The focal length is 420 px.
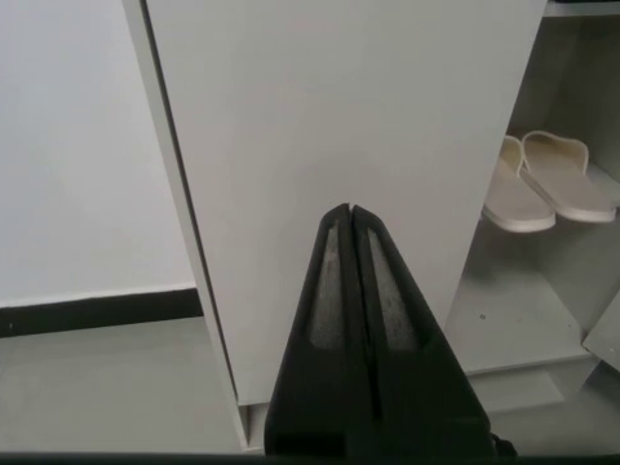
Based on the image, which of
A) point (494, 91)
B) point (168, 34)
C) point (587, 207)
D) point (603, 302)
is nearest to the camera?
point (168, 34)

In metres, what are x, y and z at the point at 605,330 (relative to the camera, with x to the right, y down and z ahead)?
(0.374, 0.124, 0.525)

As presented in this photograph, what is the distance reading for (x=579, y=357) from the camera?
1.848ft

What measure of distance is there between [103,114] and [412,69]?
0.426 metres

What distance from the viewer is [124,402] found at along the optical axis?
2.185 ft

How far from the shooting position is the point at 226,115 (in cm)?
26.2

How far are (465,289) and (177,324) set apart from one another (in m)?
0.501

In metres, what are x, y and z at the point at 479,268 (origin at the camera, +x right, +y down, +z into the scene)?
(0.272, 0.057, 0.672)

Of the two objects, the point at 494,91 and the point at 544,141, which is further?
the point at 544,141

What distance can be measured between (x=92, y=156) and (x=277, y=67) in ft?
1.387

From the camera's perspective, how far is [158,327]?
0.766 metres

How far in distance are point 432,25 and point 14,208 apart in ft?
2.012

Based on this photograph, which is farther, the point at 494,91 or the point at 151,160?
the point at 151,160

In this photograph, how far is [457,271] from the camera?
1.311 ft

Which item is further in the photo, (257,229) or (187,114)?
(257,229)

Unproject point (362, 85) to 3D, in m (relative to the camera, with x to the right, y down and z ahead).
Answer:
(0.033, -0.092, 0.266)

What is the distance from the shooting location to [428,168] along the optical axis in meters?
0.317

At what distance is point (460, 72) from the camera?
272 millimetres

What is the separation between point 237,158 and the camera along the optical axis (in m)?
0.282

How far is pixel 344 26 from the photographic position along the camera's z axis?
241mm

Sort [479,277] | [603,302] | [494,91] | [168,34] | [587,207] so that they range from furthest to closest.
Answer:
[479,277] → [603,302] → [587,207] → [494,91] → [168,34]

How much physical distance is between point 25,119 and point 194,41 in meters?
0.416

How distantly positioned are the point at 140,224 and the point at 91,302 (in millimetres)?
195
